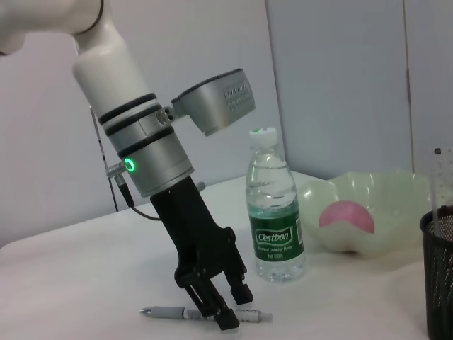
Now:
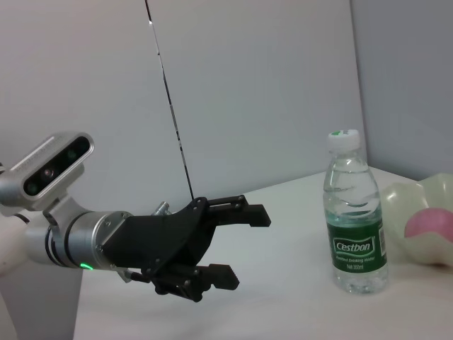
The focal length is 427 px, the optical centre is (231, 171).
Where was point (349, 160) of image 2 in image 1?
[268, 156]
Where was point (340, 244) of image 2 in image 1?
[262, 235]
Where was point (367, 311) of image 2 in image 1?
[287, 296]
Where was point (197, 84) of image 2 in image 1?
hidden
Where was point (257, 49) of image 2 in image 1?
[180, 55]
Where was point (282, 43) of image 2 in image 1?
[204, 50]
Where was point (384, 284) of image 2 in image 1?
[302, 271]
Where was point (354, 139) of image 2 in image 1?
[272, 136]
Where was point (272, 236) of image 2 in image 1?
hidden
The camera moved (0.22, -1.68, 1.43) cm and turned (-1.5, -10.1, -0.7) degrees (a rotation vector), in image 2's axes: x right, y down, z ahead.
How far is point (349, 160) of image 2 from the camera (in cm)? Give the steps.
Match in image 1: (268, 156)
Lens distortion: small
With the camera's turn undone = (268, 156) rotated by (1.5, 10.1, 0.7) degrees = (346, 145)
Shift in y = 145 - 160 = -15 px
Pixels from centre = 145 - 171 = -26 px
Depth = (focal length × move down - pixels from centre × move ahead) / shift = (427 × (-1.68) - (-26) × 1.43) / (-15) = (-717.36 - (-37.18)) / (-15) = -680.18 / (-15) = 45.3 cm
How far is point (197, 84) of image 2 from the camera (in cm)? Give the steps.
Match in image 1: hidden, so can't triangulate
Depth by eye ≈ 85.2 cm
